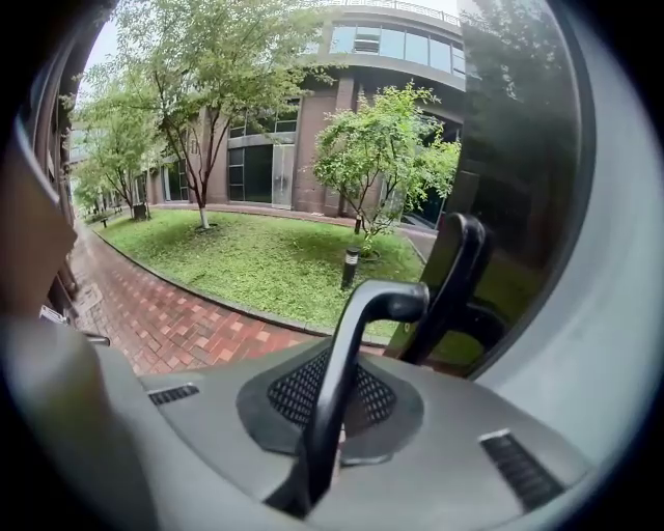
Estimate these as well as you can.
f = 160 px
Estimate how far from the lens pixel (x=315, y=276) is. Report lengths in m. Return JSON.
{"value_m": 2.094}

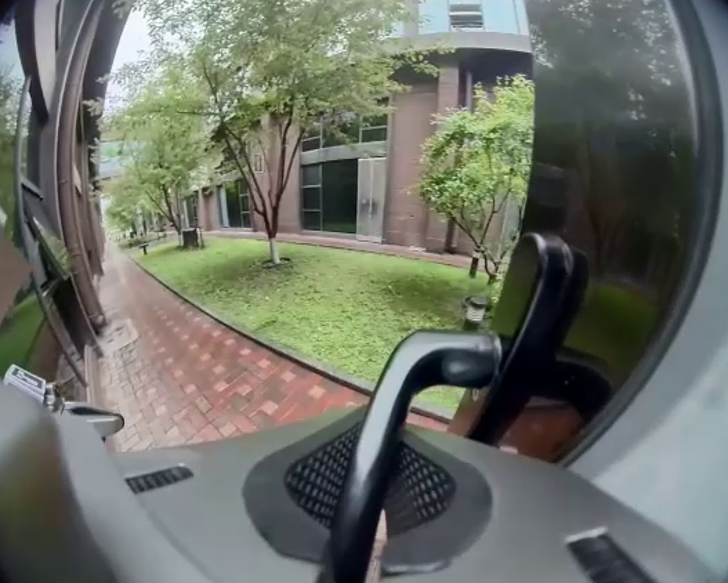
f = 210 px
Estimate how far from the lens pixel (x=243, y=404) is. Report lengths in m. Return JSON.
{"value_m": 1.229}

